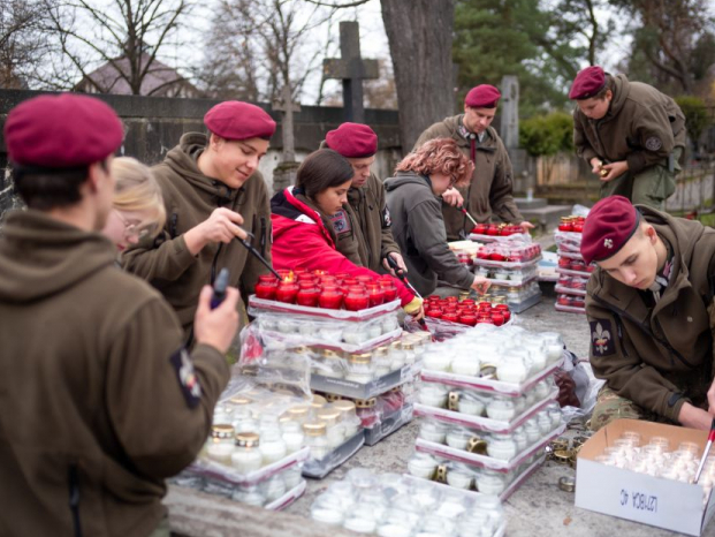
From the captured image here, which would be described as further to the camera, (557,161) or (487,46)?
(487,46)

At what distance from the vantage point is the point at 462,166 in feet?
18.5

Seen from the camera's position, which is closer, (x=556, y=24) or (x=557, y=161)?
(x=557, y=161)

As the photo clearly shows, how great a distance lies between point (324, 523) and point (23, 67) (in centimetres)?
701

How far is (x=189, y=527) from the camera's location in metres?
2.61

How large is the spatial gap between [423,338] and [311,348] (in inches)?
28.2

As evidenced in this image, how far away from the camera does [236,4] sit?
19.3 metres

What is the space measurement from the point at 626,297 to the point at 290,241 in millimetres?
1892

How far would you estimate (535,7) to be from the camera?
2452 cm

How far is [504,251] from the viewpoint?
646cm

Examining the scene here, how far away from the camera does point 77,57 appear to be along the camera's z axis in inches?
431

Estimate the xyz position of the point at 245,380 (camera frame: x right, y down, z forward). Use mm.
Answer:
(-539, 542, 3704)

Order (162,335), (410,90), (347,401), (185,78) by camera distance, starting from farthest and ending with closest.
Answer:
(185,78) > (410,90) > (347,401) > (162,335)

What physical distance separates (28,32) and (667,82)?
30.0 metres

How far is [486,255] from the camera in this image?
6.49m

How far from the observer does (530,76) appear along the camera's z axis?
24.9 m

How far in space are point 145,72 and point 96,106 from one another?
515 inches

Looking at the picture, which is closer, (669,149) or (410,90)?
(669,149)

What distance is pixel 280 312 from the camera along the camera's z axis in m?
3.66

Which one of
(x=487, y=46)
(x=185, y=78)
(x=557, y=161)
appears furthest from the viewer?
(x=487, y=46)

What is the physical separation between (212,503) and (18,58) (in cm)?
649

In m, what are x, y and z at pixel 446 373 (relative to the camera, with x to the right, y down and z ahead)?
(0.36, 0.43, 3.12)

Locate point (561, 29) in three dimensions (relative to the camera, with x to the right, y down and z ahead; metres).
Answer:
(7.19, -8.43, 26.77)
